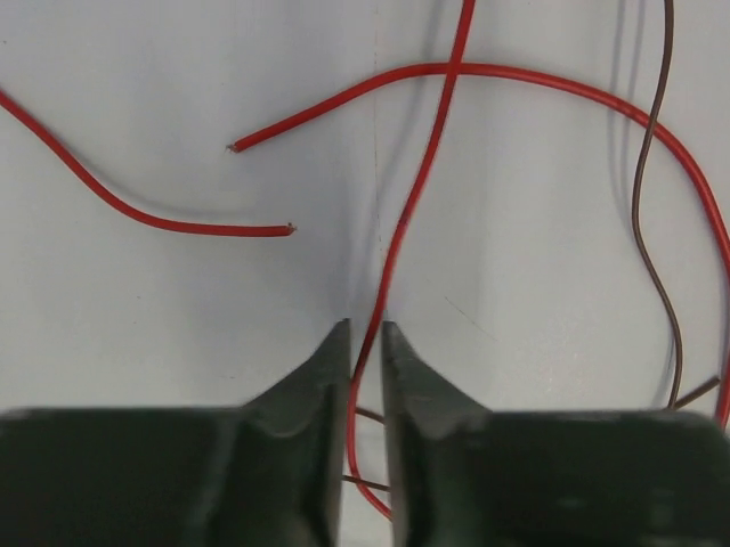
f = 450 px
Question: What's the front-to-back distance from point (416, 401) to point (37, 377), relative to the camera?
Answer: Point (37, 377) sits deeper in the scene than point (416, 401), by 90 millimetres.

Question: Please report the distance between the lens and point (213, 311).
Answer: The camera sees point (213, 311) at a depth of 157 millimetres.

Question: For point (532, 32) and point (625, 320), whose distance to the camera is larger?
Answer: Ranking point (532, 32) and point (625, 320) by depth, the farther comes out as point (625, 320).

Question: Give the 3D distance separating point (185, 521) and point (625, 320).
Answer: distance from point (185, 521) to point (625, 320) is roughly 157 millimetres

